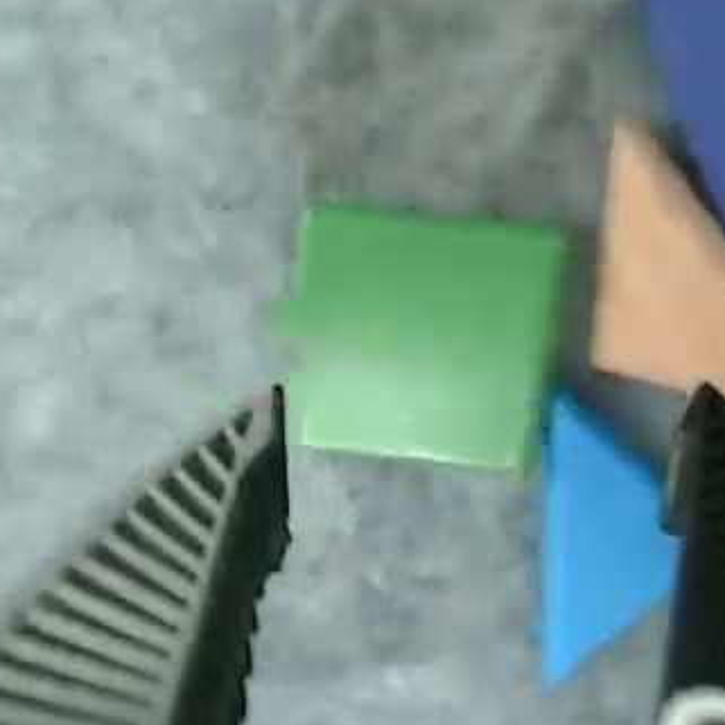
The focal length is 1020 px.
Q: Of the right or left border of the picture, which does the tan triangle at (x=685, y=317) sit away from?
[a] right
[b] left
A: b
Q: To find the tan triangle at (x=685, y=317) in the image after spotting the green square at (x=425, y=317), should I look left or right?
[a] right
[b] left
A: a
